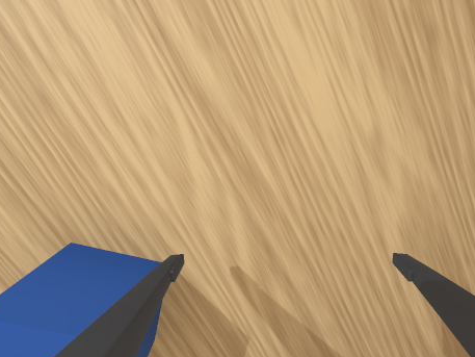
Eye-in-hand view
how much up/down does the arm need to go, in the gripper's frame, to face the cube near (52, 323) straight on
Down by 0.6 inches.
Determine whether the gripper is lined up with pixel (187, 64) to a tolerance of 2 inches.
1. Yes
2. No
2
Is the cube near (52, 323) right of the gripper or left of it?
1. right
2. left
2
